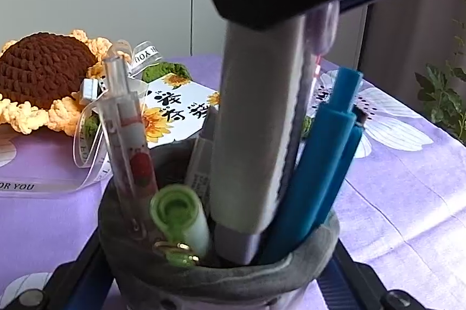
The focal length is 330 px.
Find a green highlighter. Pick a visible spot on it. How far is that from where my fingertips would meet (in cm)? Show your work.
Where the fingertips would meet: pixel (217, 233), depth ≈ 13.1 cm
Green highlighter: pixel (175, 207), depth ≈ 7.6 cm
Ahead = object depth − fingertip depth = 7.6 − 13.1 = -5.5 cm
Right of the fingertips ≈ -1.0 cm
Down from the fingertips ≈ -2.1 cm
Total distance = √(ahead² + right² + down²) = √((-5.5)² + (-1.0)² + (-2.1)²) = 6.0 cm
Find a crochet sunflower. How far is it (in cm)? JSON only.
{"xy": [27, 86], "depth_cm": 27.9}
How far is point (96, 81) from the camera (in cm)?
29.6
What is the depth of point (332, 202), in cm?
8.5
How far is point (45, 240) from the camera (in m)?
0.192
